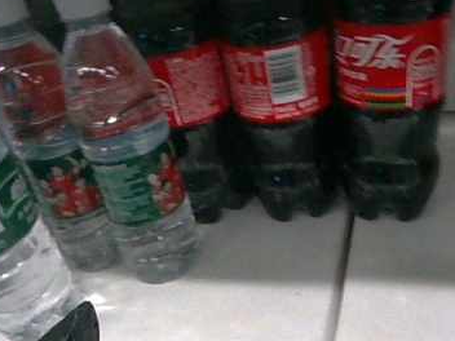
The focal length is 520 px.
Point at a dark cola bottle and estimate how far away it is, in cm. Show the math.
Position in the image: (393, 8)
Edge pixels: (335, 48), (446, 48)
Size in the image = 446 - 335 = 111 px
Physical size ≈ 7.5 cm
Distance = focal length · physical size / size in the image = 520 · 7.5 / 111 = 35.1 cm
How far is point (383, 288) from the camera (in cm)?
35.9
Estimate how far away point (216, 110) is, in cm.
40.6
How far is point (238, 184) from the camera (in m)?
0.453
